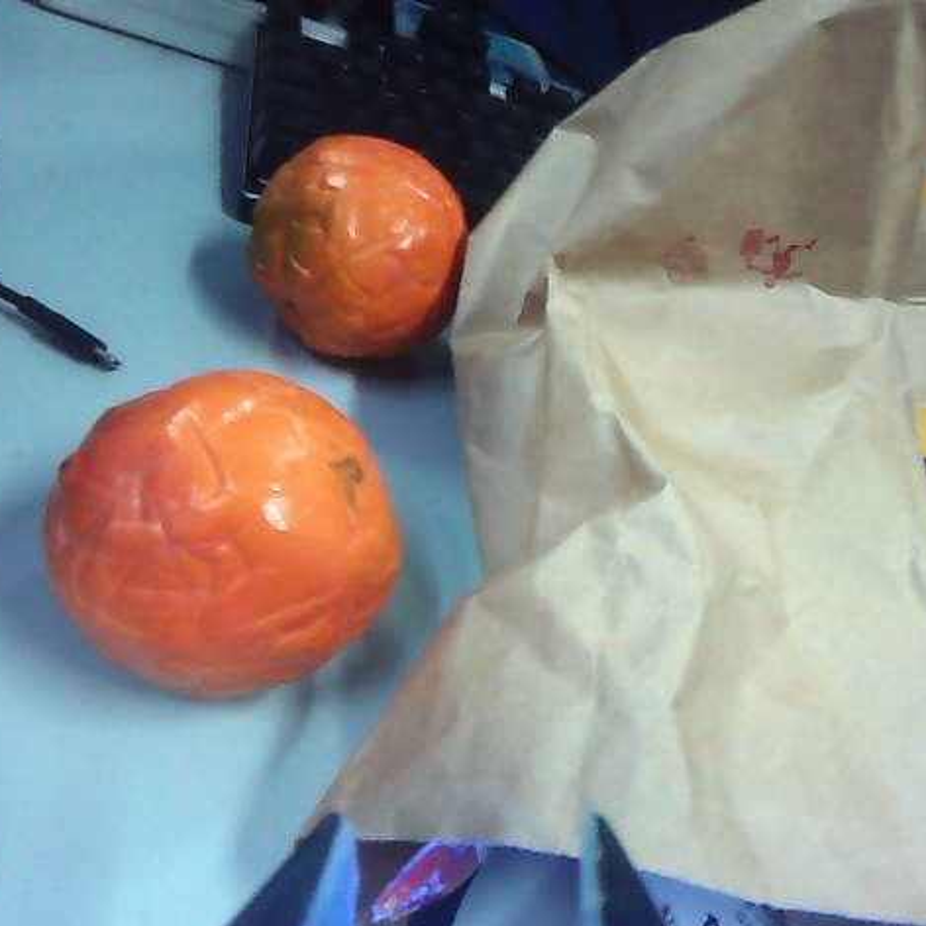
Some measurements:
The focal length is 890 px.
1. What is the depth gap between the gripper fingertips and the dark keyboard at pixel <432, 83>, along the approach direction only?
15.9in
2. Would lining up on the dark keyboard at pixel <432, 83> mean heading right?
No
